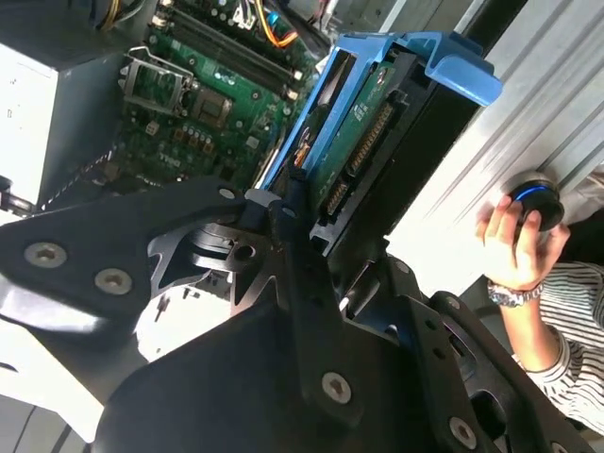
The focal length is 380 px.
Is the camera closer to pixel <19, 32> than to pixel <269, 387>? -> No.
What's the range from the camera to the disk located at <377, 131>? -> 114 millimeters.
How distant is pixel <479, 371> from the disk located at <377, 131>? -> 73 millimeters.
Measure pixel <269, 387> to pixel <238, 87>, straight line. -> 392 millimeters.
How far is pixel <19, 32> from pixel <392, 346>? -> 356 millimeters.
